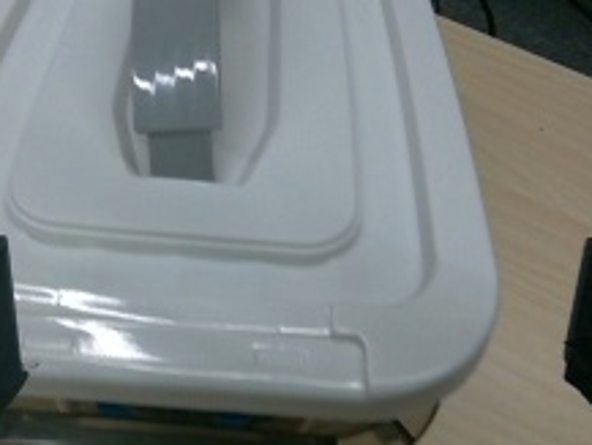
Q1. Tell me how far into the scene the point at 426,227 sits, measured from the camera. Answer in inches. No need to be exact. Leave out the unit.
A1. 8

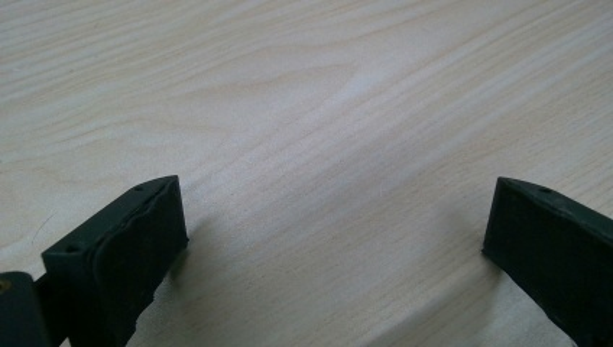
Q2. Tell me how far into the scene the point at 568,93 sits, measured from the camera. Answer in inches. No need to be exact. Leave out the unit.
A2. 5

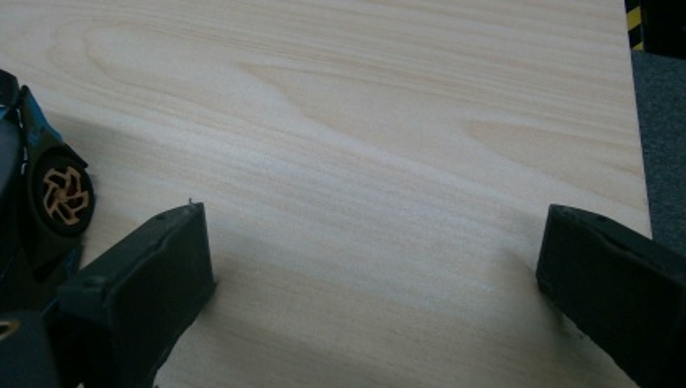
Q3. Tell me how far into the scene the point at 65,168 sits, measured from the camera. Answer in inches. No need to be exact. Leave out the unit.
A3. 4

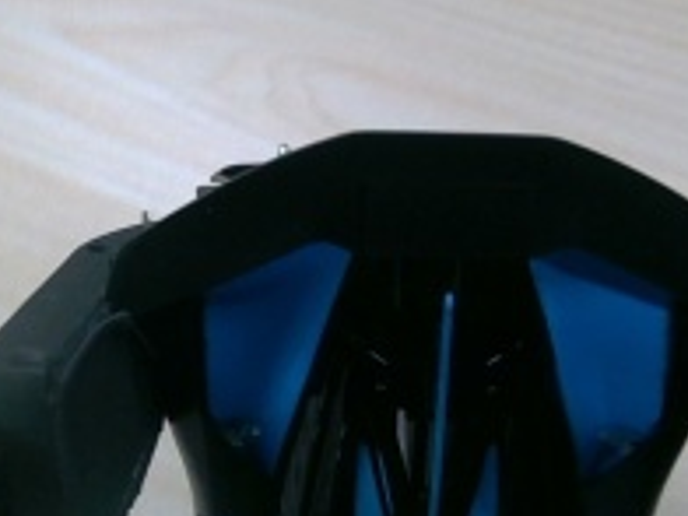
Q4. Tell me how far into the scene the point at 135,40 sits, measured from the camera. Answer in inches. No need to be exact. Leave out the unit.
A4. 11

